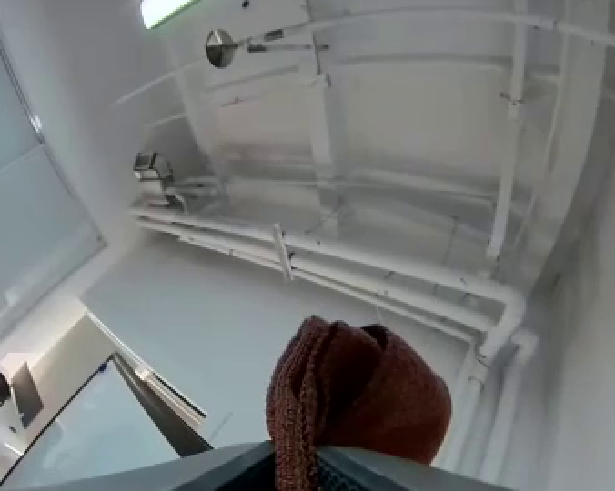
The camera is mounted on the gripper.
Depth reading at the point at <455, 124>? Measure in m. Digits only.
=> 1.63
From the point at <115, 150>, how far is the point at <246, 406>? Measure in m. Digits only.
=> 2.86
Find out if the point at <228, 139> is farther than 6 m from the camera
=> no
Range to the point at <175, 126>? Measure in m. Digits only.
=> 2.91
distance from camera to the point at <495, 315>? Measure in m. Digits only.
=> 1.20
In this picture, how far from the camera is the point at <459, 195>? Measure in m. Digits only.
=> 1.83
